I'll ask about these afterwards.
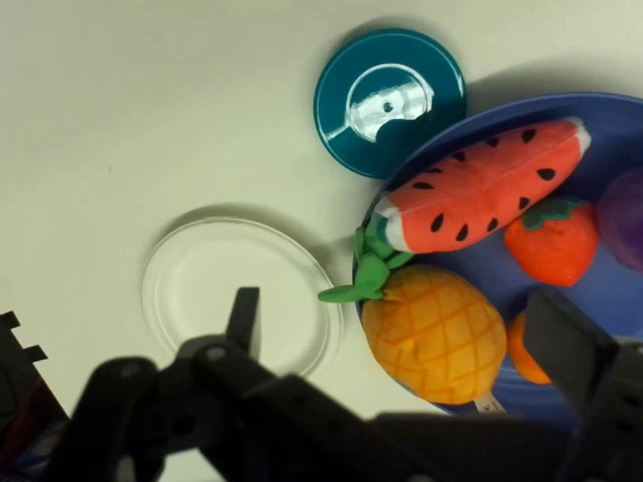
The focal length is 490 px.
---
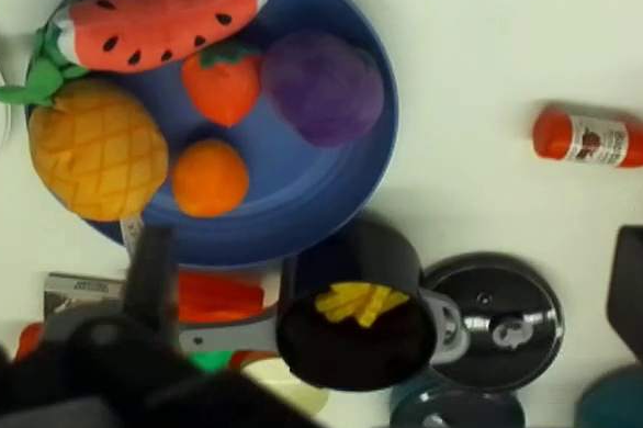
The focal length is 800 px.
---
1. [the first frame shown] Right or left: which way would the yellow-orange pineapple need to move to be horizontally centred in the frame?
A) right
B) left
B)
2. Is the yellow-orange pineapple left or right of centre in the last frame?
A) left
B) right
A)
